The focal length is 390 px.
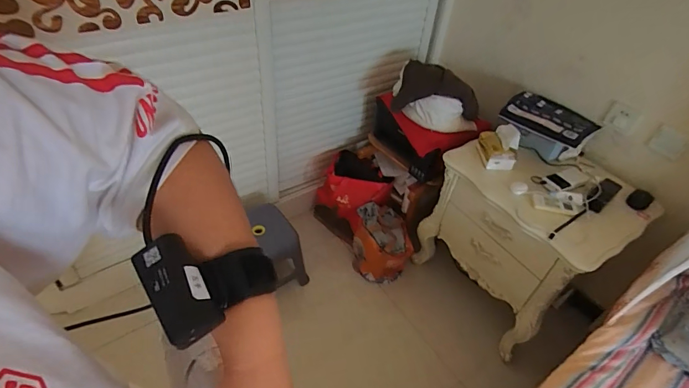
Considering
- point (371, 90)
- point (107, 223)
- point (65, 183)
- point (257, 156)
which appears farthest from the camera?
point (371, 90)

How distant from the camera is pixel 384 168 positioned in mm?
1750

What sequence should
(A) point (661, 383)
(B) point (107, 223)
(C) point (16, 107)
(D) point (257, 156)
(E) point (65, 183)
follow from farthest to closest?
1. (D) point (257, 156)
2. (A) point (661, 383)
3. (B) point (107, 223)
4. (E) point (65, 183)
5. (C) point (16, 107)

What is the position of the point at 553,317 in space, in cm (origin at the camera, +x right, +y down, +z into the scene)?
(84.3, 49.7, 159.1)

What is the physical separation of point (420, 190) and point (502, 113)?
42.5 centimetres

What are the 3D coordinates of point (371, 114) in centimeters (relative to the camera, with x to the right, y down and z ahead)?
(12.8, -37.2, 185.0)

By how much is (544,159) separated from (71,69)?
1474 millimetres

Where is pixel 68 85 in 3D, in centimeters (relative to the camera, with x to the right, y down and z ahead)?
(-17.7, -6.9, 25.3)

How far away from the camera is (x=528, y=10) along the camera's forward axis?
5.069ft

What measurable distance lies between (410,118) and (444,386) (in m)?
1.014

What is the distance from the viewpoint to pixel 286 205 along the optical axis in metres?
1.834

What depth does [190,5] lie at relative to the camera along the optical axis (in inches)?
41.87

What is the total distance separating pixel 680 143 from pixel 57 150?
157.4cm

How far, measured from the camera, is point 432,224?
1618mm

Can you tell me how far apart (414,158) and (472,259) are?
17.64 inches

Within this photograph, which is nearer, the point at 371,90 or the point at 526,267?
the point at 526,267

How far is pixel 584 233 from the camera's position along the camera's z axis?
1.173m

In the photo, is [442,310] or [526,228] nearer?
[526,228]

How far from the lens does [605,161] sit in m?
1.423

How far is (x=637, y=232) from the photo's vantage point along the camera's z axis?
1.178 meters

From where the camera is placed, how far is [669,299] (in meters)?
1.072

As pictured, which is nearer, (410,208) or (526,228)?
(526,228)

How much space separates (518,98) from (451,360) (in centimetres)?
104.0
